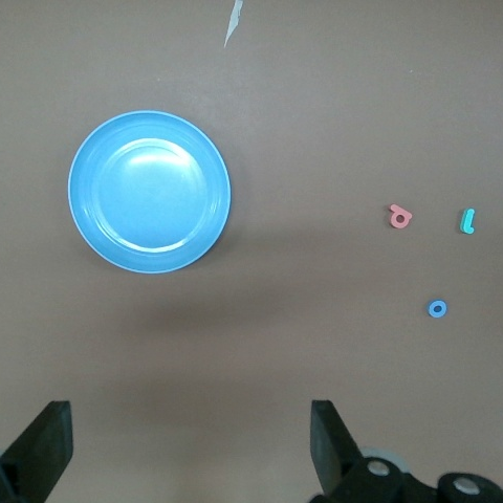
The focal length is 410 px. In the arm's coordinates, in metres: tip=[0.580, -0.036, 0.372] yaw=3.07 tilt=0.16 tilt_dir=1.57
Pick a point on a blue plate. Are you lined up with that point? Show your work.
Blue plate: at (148, 182)
Where the gripper would land: (206, 234)
Offset right in the image: about -0.072 m
Offset up in the image: about 0.065 m
Image right, in the arm's axes = (cos(yaw), sin(yaw)) = (cos(3.07), sin(3.07)) = (-0.997, 0.072)
Image up, in the arm's axes = (-sin(yaw), cos(yaw)) = (-0.072, -0.997)
Move = offset right * image right + offset up * image up = -0.072 * (-0.997, 0.072) + 0.065 * (-0.072, -0.997) = (0.067, -0.070) m
New position = tip + move = (0.580, -0.036) + (0.067, -0.070) = (0.647, -0.106) m
Distance to move = sqrt(0.067^2 + (-0.070)^2) = 0.097 m
Lined up (within 0.02 m)? 0.097 >= 0.02, so no
